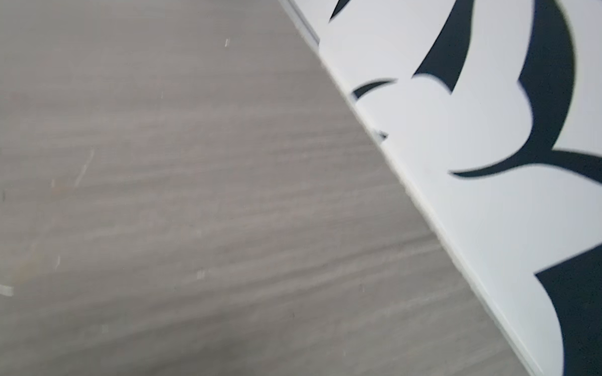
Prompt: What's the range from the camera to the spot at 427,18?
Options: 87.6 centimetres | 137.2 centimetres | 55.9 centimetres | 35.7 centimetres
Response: 35.7 centimetres

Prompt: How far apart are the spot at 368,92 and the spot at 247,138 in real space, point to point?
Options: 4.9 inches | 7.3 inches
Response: 7.3 inches

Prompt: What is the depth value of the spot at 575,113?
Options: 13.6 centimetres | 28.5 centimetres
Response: 28.5 centimetres

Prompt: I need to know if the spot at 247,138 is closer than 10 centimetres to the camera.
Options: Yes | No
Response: No

